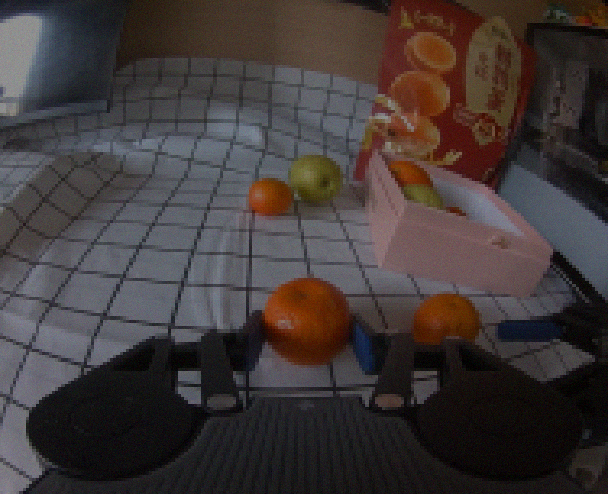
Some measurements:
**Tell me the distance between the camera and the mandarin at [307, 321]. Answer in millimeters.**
123

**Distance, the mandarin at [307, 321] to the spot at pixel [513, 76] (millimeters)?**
495

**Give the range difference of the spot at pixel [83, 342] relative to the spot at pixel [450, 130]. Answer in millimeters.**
-228

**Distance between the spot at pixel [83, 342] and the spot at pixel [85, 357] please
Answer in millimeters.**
10

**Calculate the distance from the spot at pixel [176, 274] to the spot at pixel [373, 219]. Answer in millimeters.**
203

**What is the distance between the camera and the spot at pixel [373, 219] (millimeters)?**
296

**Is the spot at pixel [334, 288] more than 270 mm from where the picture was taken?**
No

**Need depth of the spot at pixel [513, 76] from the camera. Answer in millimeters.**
300

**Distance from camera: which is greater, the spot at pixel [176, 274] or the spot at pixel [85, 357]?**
spot at pixel [176, 274]

